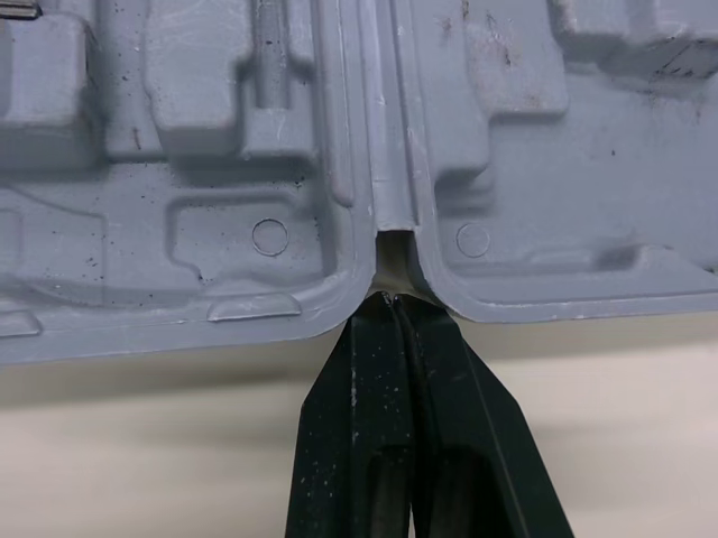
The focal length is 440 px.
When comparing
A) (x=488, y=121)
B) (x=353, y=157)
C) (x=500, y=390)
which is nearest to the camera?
(x=500, y=390)

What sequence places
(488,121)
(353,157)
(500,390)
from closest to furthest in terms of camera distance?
(500,390) < (353,157) < (488,121)

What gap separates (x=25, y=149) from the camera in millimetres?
89

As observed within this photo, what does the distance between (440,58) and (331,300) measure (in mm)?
57

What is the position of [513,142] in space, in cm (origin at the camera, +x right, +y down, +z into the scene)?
(3.9, -3.2, 11.1)

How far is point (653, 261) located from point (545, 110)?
4.5 centimetres

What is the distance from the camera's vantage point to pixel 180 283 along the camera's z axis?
0.315ft

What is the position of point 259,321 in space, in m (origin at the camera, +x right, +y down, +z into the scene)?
(-0.018, 0.009, 0.078)

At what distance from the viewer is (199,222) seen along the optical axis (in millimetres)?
99

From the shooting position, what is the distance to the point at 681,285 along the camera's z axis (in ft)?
0.306

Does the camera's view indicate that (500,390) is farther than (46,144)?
No

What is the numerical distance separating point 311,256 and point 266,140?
0.088ft

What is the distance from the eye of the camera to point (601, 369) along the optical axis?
10.9cm

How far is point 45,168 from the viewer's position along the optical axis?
0.094 meters

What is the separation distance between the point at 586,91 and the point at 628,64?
14mm

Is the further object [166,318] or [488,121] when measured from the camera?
[488,121]

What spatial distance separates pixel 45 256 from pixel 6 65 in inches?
1.51

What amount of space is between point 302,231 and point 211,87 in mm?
35

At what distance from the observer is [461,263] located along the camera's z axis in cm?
10.2

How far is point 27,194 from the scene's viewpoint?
9.5cm

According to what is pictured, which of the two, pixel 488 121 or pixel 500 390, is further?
pixel 488 121

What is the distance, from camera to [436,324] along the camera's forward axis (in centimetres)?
7.8

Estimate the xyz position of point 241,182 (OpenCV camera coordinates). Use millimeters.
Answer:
(-27, -20, 100)
